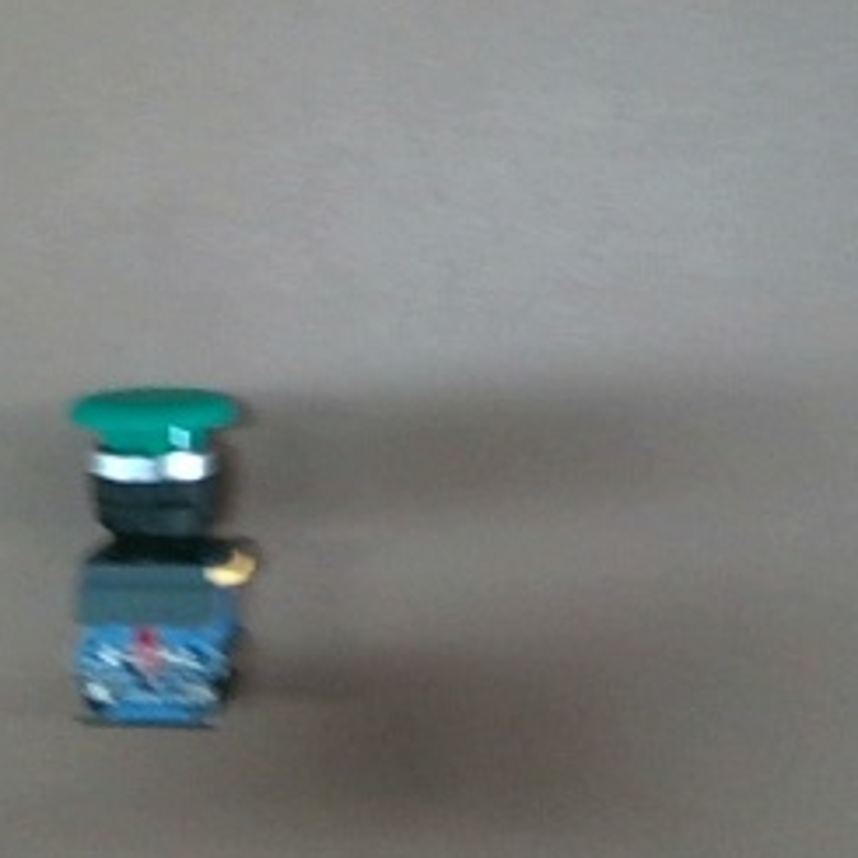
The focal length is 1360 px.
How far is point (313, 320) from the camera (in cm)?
33.8
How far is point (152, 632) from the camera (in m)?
0.321
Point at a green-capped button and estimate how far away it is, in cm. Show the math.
Pixel: (134, 421)
Endpoints: (75, 421), (236, 421)
Span in the image = 236 - 75 = 161 px
Real span ≈ 3.8 cm
Distance = focal length × real span / span in the image = 1360 × 3.8 / 161 = 32.1 cm
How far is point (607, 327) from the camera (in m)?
0.334
